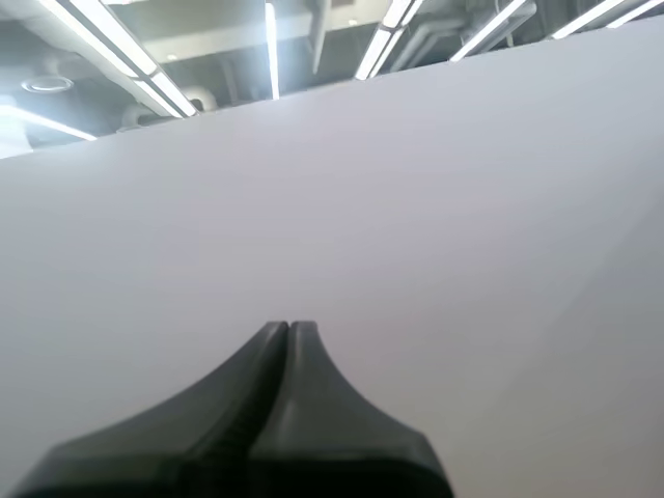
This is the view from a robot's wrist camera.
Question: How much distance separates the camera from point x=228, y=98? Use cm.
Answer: 385.1

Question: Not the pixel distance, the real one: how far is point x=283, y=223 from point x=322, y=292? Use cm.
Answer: 10.9

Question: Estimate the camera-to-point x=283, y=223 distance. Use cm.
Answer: 55.2

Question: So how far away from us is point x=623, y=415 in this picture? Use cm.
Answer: 63.9

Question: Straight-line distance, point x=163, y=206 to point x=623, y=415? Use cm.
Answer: 76.6

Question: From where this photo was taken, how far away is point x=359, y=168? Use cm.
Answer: 55.6

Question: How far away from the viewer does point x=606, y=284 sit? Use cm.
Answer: 61.3

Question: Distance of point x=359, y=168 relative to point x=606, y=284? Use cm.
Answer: 42.0

